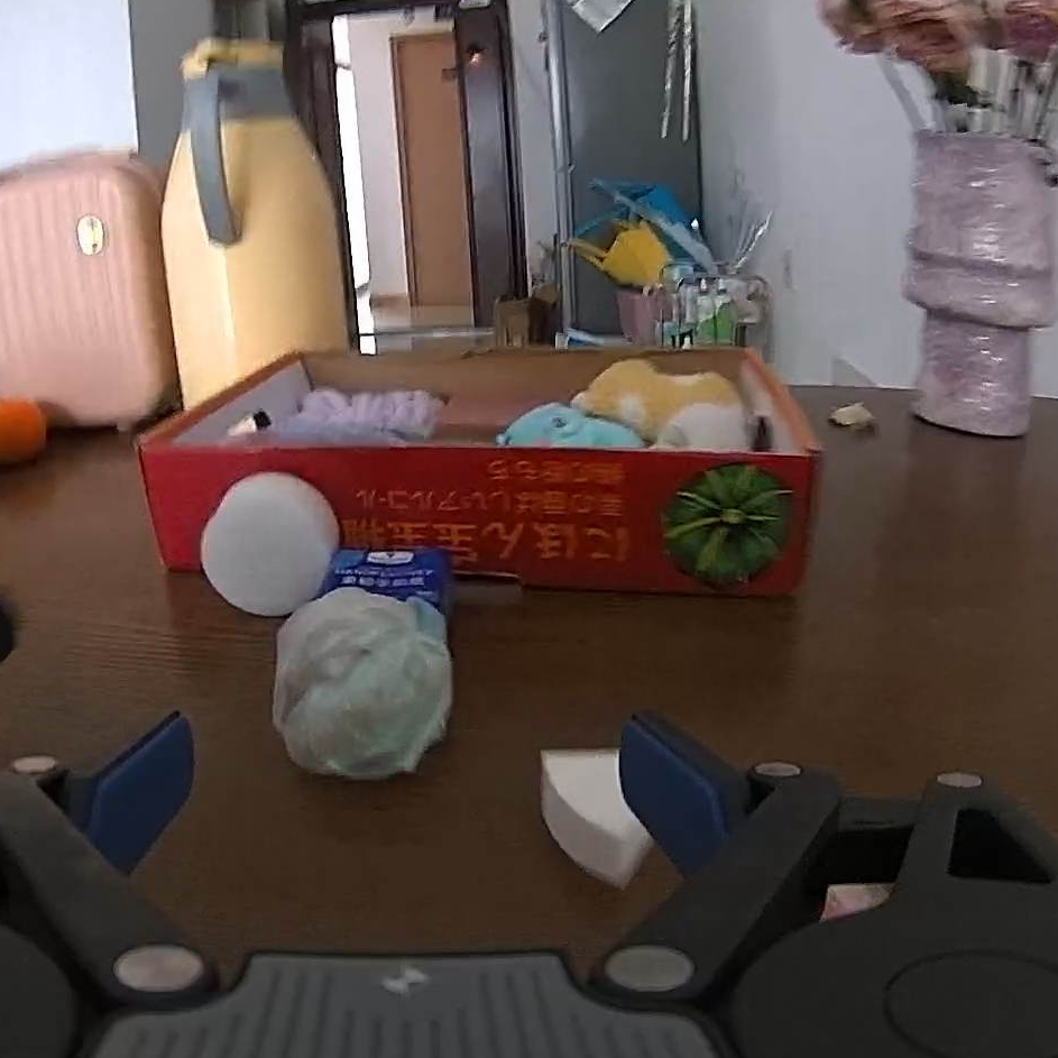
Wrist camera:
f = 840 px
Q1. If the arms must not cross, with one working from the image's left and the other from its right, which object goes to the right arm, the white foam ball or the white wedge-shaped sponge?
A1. the white wedge-shaped sponge

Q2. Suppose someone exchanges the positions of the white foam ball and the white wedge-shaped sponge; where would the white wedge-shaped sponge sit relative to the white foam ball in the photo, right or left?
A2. left

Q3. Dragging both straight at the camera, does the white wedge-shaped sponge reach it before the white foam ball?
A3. yes

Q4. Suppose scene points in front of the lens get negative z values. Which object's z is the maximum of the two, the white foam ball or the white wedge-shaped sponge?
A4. the white wedge-shaped sponge

